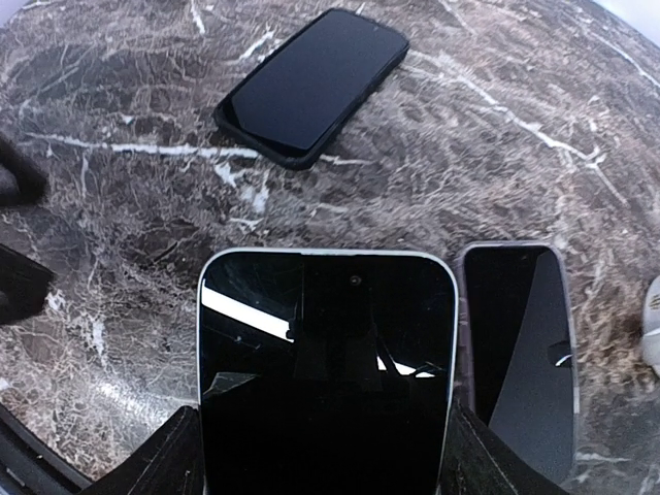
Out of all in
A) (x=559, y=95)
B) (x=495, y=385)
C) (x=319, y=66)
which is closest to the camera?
(x=495, y=385)

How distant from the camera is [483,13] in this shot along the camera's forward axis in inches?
10.77

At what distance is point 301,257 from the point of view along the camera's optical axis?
0.10 m

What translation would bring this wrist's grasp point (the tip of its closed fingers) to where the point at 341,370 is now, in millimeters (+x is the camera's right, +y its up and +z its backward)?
(6, 18, 0)

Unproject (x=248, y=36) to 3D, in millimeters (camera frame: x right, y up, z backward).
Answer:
(-58, 170, -246)

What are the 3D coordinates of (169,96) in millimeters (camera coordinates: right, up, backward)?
(-109, 110, -225)

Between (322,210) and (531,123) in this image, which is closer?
(322,210)

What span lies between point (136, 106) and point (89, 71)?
85mm

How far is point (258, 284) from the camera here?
0.10 meters

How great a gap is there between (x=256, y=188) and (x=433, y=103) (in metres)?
0.14

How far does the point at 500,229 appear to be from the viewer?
0.20 meters

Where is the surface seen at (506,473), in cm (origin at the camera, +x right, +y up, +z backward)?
(3.9, -4.7, -5.6)

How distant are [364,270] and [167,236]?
0.450 ft

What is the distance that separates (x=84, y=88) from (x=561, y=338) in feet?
1.28

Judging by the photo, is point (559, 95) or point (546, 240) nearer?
point (546, 240)

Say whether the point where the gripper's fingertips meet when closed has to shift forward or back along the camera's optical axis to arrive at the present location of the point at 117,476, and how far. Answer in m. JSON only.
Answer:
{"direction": "back", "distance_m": 0.038}

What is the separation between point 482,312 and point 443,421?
98 mm

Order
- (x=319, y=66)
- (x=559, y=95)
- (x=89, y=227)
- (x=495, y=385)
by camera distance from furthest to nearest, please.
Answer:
(x=559, y=95), (x=319, y=66), (x=89, y=227), (x=495, y=385)

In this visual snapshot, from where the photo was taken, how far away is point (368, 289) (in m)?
0.10

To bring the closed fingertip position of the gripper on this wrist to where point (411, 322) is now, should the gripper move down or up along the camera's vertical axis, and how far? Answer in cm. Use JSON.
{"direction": "up", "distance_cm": 3.1}

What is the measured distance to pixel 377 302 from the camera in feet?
0.32

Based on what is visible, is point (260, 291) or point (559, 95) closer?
point (260, 291)

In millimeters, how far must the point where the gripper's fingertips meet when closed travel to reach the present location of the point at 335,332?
29

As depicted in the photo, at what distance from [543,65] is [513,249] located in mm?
210

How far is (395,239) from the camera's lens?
0.19m

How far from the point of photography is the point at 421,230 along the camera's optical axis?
0.644 feet

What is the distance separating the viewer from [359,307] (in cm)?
9.6
